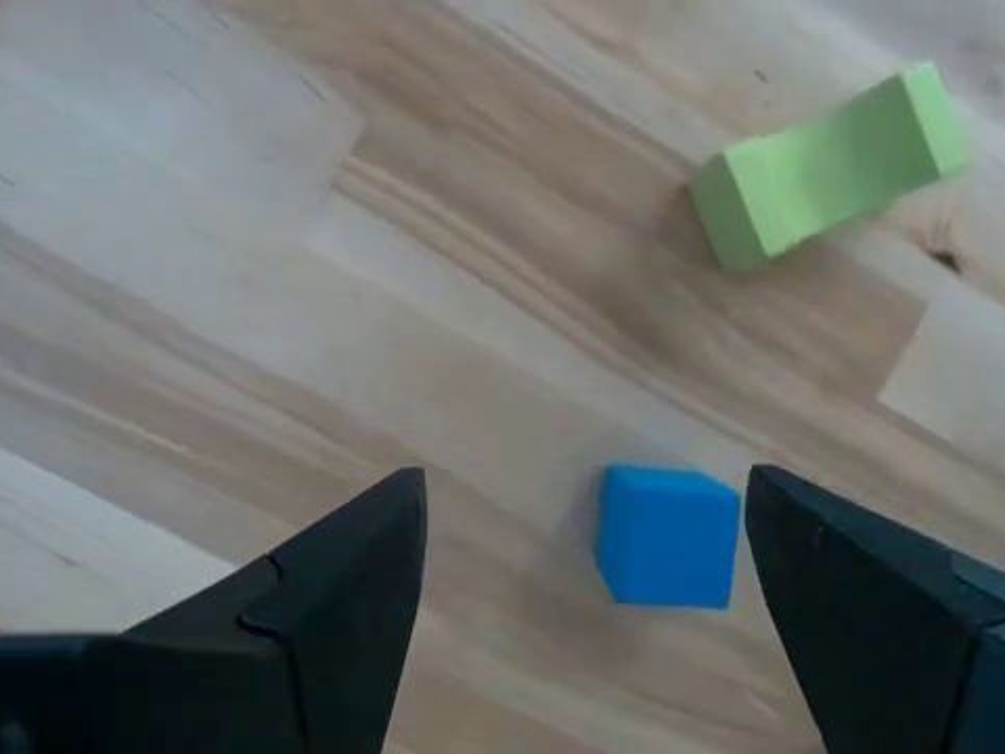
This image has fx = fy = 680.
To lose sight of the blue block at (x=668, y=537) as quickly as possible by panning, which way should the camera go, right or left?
Left.
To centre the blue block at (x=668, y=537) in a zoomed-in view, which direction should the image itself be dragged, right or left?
Left.
